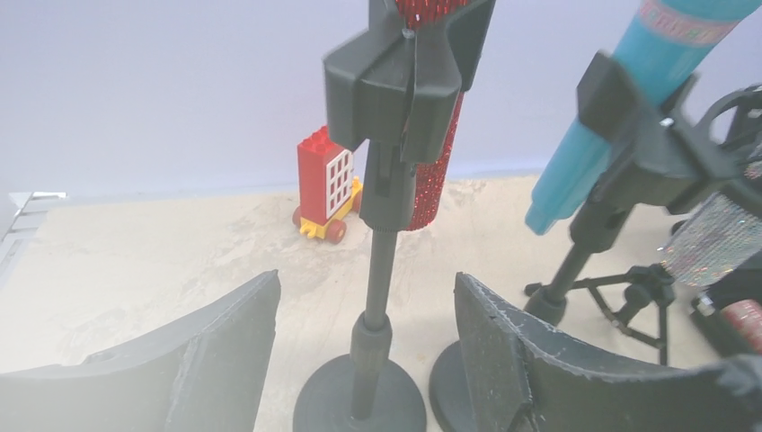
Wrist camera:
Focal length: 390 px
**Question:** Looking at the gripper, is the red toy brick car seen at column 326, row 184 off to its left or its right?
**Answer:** left

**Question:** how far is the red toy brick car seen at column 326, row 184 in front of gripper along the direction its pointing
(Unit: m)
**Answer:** 0.219 metres

